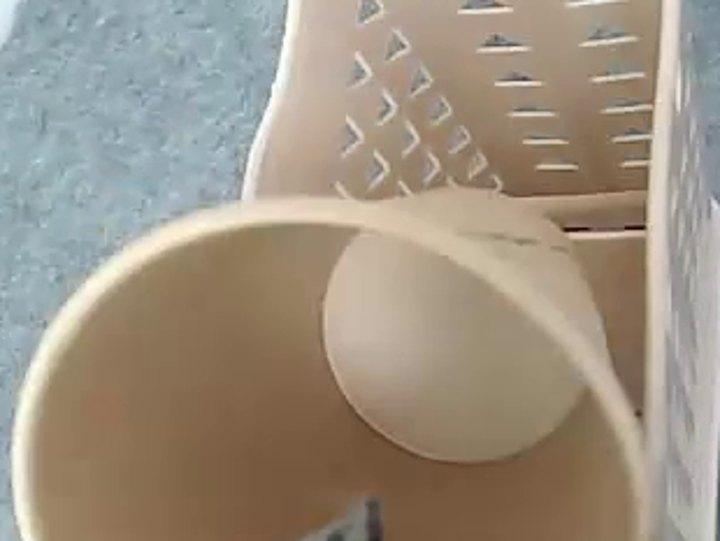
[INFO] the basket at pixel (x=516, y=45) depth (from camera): 11 inches.
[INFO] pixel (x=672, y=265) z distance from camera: 7 inches.
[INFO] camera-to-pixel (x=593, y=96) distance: 11 inches.
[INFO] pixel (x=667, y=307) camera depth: 7 inches.
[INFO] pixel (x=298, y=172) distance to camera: 9 inches.
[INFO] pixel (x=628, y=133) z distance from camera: 12 inches.
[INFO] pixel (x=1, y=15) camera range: 19 inches.
